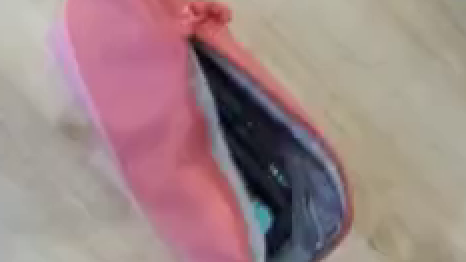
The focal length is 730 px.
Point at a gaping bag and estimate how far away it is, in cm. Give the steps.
Position in the image: (157, 123)
Edge pixels: (121, 173), (260, 66)
Size in the image = sqrt((260 - 121)^2 + (173 - 66)^2) = 175 px
Actual size ≈ 10.8 cm
Depth = focal length * actual size / size in the image = 730 * 10.8 / 175 = 45.1 cm
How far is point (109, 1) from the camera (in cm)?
41.8
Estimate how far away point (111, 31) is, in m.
0.426
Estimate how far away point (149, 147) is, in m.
0.431
